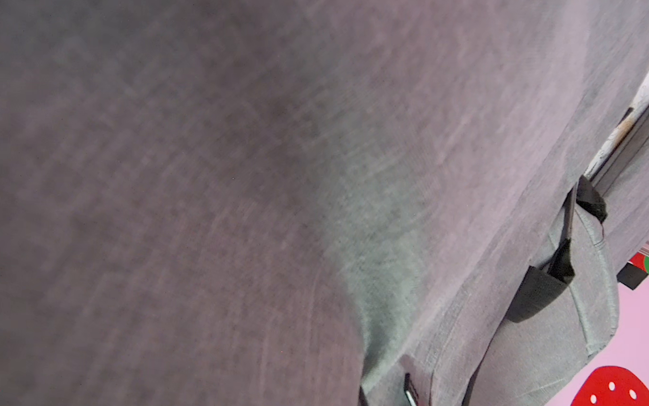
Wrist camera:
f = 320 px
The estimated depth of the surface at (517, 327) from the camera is 268 millimetres.
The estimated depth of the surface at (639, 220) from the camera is 434 millimetres.
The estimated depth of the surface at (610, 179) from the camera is 354 millimetres.
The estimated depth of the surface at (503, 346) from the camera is 271 millimetres.
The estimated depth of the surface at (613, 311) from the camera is 341 millimetres.
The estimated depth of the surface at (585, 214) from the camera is 259 millimetres.
